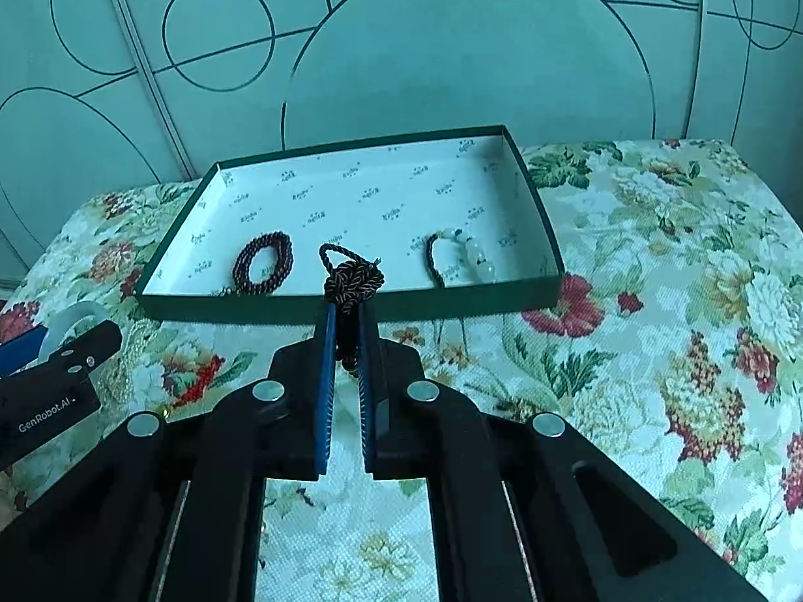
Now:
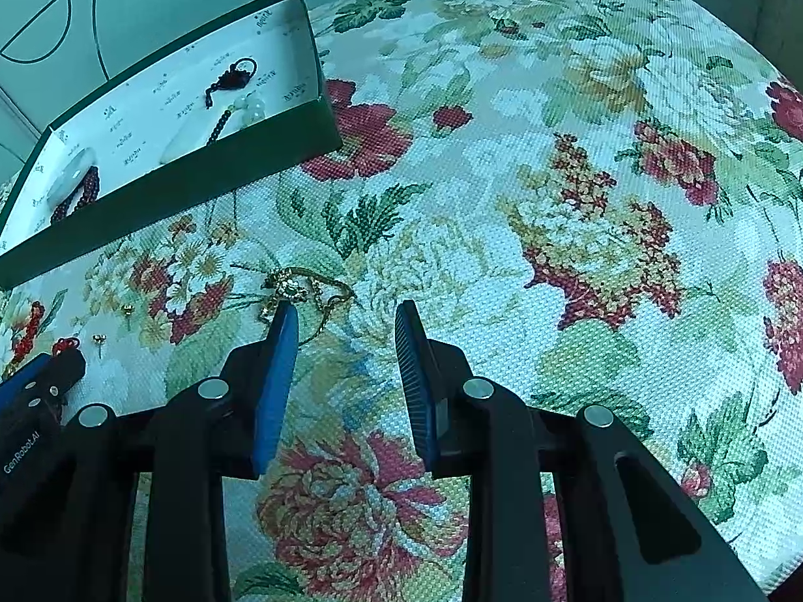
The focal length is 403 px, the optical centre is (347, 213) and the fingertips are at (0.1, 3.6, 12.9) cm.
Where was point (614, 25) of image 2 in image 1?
[737, 238]
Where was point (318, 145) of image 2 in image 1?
[539, 303]
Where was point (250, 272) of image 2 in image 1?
[482, 394]
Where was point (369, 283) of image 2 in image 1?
[575, 418]
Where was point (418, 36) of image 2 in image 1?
[603, 216]
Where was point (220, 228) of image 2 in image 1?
[451, 349]
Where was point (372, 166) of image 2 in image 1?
[577, 330]
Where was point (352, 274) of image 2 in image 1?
[563, 410]
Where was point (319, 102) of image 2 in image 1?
[557, 278]
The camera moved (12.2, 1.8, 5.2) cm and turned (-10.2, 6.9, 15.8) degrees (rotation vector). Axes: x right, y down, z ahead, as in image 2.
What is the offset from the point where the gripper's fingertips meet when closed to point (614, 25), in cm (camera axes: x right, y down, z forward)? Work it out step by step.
Same point in image 1: (737, 238)
Lens distortion: too large to triangulate
Estimated depth ≈ 21.3 cm
Right of the camera ≈ 18.8 cm
Down from the camera ≈ -13.2 cm
Offset = (right, down, depth) − fingertips = (18.8, -13.2, 21.3) − (0.1, 3.6, 12.9) = (18.7, -16.8, 8.4) cm
Between the fingers? no
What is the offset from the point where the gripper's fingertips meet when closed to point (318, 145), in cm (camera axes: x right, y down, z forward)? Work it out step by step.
Same point in image 1: (539, 303)
Lens distortion: too large to triangulate
Estimated depth ≈ 21.2 cm
Right of the camera = (x − centre x) × depth ÷ focal length = (318 − 347) × 21.2 ÷ 403 = -1.5 cm
Down from the camera = (y − centre y) × depth ÷ focal length = (145 − 213) × 21.2 ÷ 403 = -3.6 cm
Offset = (right, down, depth) − fingertips = (-1.5, -3.6, 21.2) − (0.1, 3.6, 12.9) = (-1.6, -7.2, 8.3) cm
Between the fingers? no
